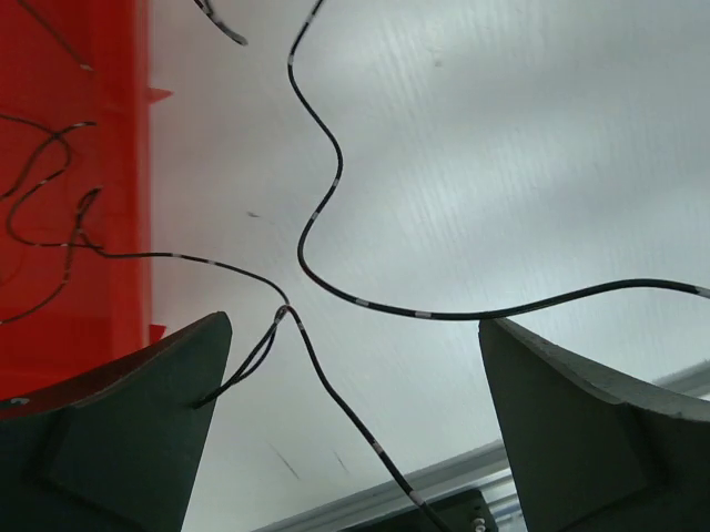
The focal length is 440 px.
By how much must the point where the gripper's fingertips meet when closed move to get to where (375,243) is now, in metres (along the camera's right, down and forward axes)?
(0.013, -0.036, 0.126)

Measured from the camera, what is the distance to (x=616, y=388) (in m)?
0.082

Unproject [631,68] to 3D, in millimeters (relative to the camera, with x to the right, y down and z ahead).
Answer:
(154, -115, 241)

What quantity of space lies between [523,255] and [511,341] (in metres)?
0.187

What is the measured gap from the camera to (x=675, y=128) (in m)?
0.260

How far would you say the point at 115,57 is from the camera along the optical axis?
0.164 meters

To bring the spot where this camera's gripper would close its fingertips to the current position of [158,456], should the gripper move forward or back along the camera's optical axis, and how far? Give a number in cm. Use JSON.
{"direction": "back", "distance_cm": 5.2}

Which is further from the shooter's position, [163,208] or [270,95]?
[163,208]

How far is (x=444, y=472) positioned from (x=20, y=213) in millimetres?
372

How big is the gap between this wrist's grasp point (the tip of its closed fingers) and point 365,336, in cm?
16.3

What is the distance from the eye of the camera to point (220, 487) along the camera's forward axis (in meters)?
0.371

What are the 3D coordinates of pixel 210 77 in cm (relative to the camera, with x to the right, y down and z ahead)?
(-7.5, -10.1, 22.2)

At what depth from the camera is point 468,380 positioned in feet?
1.115

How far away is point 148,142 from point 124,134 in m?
0.062

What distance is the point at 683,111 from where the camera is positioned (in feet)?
0.839

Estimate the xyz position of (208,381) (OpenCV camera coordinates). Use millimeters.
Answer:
(-44, 32, 129)

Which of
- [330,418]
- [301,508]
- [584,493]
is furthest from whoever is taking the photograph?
[301,508]

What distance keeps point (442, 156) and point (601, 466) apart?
0.673 feet

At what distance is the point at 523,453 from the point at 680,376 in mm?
343

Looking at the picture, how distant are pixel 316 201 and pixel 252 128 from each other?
54 mm

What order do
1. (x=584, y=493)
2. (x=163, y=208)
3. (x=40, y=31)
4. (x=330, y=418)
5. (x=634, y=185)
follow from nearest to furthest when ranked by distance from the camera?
1. (x=584, y=493)
2. (x=40, y=31)
3. (x=163, y=208)
4. (x=634, y=185)
5. (x=330, y=418)

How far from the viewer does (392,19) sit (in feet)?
0.715

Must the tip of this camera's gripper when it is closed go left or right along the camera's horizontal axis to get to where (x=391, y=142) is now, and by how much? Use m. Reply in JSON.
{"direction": "right", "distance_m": 0.021}

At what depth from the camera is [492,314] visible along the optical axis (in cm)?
30.7

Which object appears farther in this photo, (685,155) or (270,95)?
(685,155)

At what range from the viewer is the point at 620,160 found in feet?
0.872
